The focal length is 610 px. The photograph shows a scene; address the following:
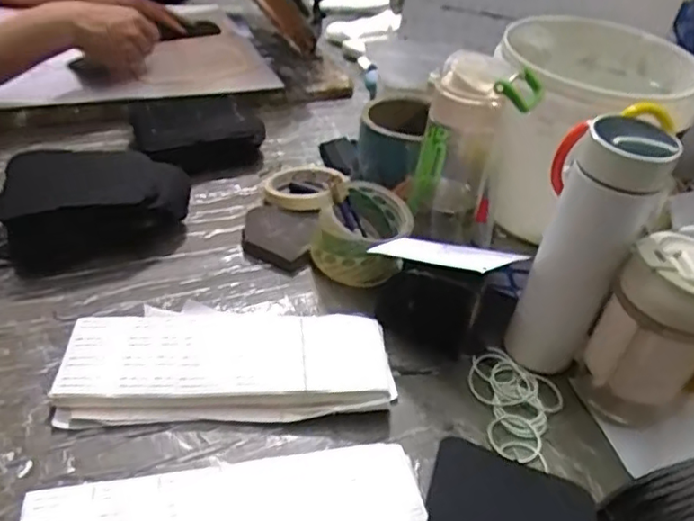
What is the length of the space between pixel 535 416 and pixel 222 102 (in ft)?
1.782

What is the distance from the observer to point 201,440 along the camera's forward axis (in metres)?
0.465

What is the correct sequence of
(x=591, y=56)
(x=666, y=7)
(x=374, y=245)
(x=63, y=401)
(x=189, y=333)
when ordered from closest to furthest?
(x=63, y=401) → (x=189, y=333) → (x=374, y=245) → (x=591, y=56) → (x=666, y=7)

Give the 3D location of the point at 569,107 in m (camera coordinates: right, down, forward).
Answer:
(0.215, -0.147, 0.589)

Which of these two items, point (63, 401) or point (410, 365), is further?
point (410, 365)

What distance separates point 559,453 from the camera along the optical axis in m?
0.491

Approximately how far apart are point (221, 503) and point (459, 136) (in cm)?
38.1

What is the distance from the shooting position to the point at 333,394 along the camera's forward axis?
485 mm

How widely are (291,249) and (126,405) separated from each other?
0.750 ft

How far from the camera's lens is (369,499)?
442mm

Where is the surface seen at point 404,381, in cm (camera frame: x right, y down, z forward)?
(5.0, 10.5, 53.3)

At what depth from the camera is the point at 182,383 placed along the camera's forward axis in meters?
0.480

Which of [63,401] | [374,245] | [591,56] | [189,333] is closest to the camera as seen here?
[63,401]

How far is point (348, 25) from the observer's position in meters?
1.096

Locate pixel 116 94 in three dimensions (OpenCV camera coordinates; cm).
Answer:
(-29.9, -21.6, 79.6)

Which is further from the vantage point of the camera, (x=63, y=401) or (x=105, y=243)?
(x=105, y=243)

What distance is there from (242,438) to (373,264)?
20.7 centimetres

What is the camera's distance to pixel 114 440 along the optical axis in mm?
459

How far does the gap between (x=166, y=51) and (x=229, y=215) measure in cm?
36.4

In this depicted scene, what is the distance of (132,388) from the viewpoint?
18.63 inches

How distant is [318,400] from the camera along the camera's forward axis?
485 mm

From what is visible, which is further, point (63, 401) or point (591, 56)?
point (591, 56)

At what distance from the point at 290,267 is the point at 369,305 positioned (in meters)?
0.092
